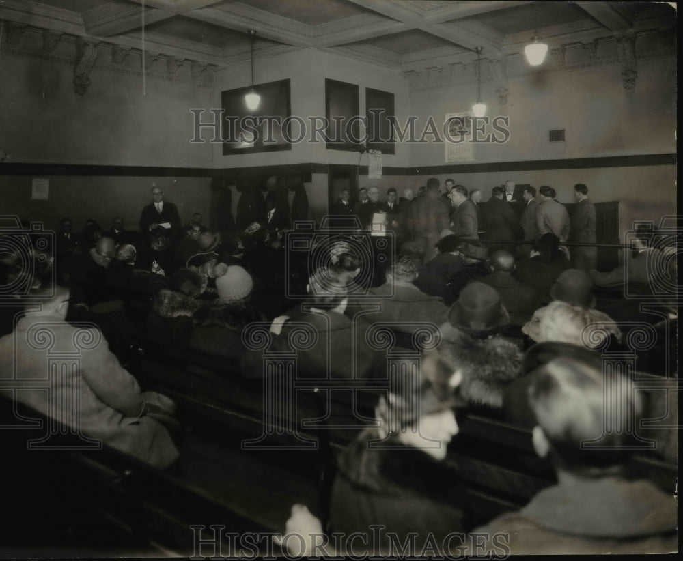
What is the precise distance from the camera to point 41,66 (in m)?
7.58

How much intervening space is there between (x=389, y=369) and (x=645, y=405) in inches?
55.8

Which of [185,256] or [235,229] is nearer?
[185,256]

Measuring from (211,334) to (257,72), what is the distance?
592cm

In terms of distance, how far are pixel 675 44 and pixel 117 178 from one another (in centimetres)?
781

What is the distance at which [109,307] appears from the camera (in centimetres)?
464

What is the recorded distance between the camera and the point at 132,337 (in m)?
3.87

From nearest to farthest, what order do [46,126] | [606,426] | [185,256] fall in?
[606,426], [185,256], [46,126]

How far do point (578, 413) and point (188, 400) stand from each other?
2.31 metres

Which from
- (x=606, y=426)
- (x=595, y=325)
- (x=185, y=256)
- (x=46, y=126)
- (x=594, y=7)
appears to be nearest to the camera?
(x=606, y=426)

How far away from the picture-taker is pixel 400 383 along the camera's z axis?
3.15 meters

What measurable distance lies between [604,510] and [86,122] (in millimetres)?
8462

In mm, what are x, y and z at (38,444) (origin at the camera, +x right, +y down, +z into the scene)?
(-1482, 804, 2521)

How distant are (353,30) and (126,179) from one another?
14.2 ft

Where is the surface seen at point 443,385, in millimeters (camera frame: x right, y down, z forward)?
(551, 569, 2779)

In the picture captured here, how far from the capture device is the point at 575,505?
213cm

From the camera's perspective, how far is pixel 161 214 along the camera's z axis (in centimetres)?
827

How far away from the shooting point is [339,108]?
8016 millimetres

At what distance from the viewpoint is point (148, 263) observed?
19.0ft

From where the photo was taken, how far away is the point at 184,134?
859cm

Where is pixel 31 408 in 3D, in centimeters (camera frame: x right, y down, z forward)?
(-162, 67, 269)

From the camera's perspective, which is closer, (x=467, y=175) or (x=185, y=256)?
(x=185, y=256)
